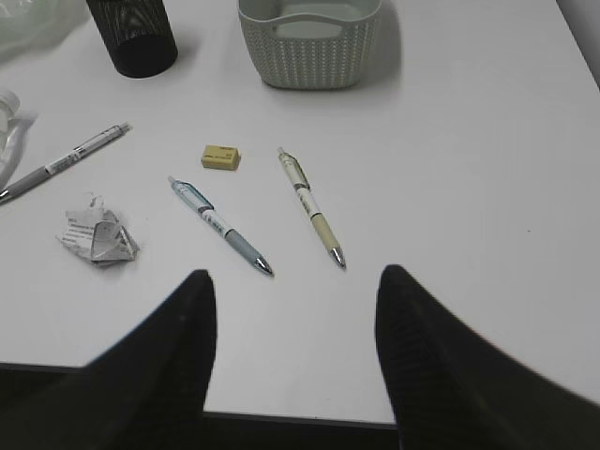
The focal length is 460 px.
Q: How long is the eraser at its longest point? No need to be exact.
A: 0.04 meters.
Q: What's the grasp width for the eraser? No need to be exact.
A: 0.02 meters.
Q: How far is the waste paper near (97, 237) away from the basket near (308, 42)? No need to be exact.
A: 0.26 meters.
